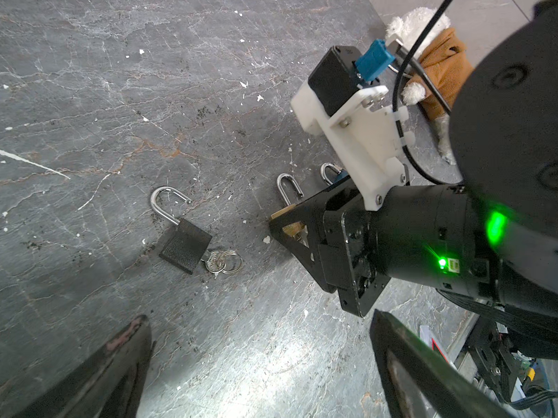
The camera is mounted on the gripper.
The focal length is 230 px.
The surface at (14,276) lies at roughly 13.2 cm from the camera.
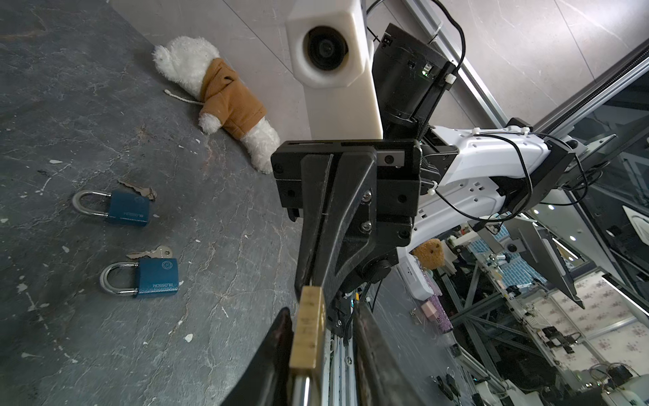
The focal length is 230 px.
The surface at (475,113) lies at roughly 59.6 cm from the camera.
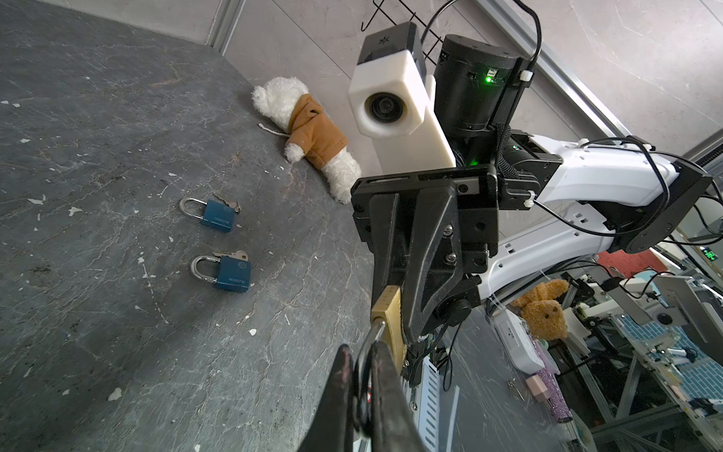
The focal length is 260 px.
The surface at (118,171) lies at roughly 30.4 cm from the camera.
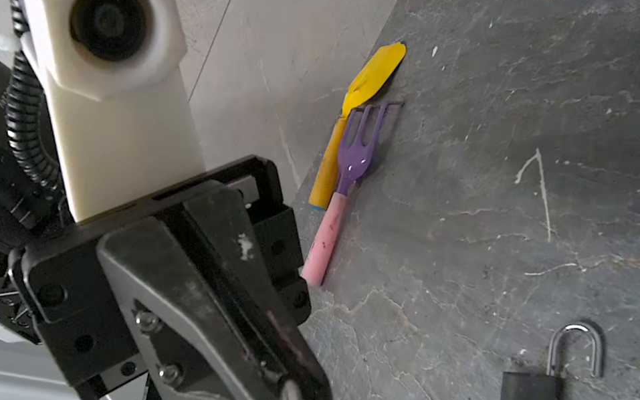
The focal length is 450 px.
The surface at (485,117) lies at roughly 39.1 cm from the camera.
